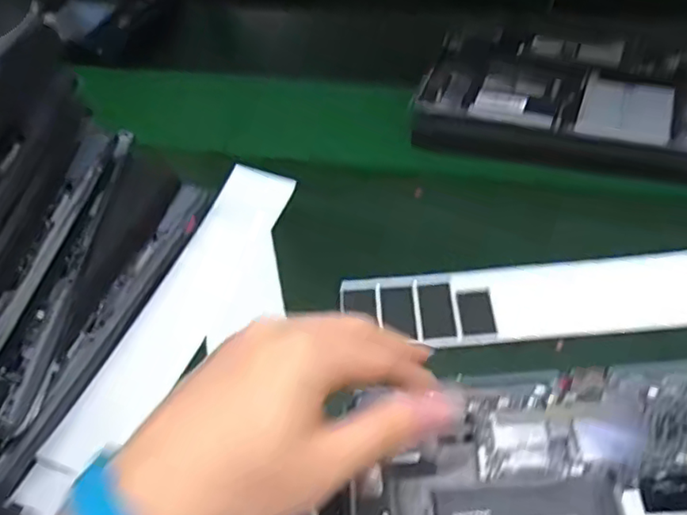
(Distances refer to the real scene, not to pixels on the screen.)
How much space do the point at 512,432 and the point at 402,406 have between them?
0.13 metres

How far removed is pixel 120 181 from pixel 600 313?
363mm

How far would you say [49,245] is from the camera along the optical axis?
404 millimetres

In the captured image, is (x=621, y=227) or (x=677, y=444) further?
(x=621, y=227)

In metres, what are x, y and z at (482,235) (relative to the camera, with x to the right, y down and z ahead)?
(0.108, -0.017, 0.475)

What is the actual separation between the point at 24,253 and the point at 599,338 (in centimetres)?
37.6

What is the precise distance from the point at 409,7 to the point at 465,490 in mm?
1325

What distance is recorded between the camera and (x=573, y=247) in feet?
1.49

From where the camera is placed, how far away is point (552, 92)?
21.27 inches

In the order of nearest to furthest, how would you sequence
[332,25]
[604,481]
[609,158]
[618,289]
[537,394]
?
1. [604,481]
2. [537,394]
3. [618,289]
4. [609,158]
5. [332,25]

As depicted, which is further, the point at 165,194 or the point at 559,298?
the point at 165,194

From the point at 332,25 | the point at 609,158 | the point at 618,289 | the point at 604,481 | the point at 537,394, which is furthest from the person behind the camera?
the point at 332,25

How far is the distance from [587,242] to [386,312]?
161mm

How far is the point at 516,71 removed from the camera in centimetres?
56.7

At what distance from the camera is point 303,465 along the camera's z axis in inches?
9.08

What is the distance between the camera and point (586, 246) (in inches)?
17.85

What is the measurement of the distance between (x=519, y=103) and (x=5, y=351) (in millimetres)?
435

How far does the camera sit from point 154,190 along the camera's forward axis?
1.608 feet

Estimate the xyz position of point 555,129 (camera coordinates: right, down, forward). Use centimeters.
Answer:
(17.8, -10.7, 51.4)

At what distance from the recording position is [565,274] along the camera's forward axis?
1.439 feet

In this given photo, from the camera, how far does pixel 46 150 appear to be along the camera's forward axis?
0.40m

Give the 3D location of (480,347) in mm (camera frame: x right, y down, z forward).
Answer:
(92, 60, 410)

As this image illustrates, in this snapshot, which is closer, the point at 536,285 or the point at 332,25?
the point at 536,285
